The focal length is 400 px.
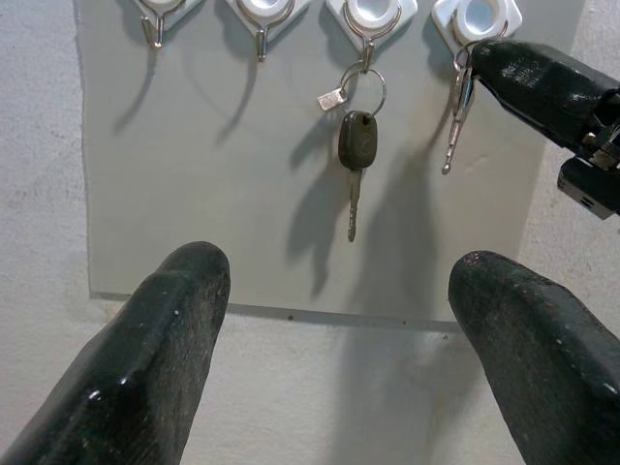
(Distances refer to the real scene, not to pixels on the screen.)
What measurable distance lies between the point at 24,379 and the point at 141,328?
1.042 ft

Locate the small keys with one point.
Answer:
(455, 126)

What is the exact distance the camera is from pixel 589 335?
6.3 cm

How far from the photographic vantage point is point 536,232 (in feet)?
0.875

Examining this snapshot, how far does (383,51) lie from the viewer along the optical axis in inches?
9.19

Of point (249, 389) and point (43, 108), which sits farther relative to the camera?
point (249, 389)

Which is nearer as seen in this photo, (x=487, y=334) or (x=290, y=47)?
(x=487, y=334)

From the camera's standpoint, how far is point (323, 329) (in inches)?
11.27

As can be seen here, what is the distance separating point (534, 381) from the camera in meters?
0.069

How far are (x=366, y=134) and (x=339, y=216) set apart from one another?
5.7cm

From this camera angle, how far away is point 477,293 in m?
0.089

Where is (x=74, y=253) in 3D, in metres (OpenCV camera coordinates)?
(-0.167, 0.016, 0.269)

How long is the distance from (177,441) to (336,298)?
0.694ft

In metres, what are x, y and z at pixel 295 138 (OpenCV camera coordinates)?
(-0.013, -0.057, 0.246)

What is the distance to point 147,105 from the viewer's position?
0.790ft

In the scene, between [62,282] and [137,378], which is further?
[62,282]

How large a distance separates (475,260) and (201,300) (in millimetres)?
64

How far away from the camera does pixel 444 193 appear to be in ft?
0.840
